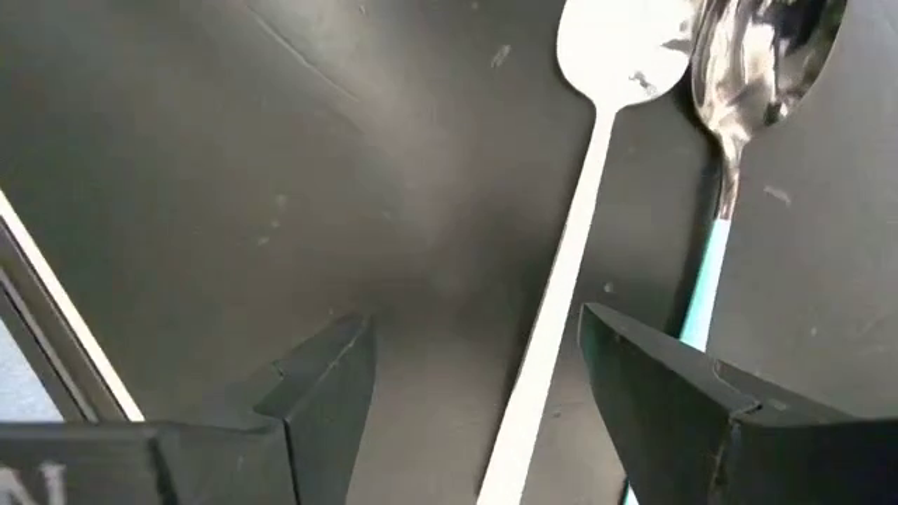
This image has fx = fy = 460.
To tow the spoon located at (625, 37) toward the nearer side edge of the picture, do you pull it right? yes
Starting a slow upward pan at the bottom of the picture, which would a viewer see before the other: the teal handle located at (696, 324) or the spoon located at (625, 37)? the teal handle
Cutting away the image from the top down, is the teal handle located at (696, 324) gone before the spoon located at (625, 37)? no
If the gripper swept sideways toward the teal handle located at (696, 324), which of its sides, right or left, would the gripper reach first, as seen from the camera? left
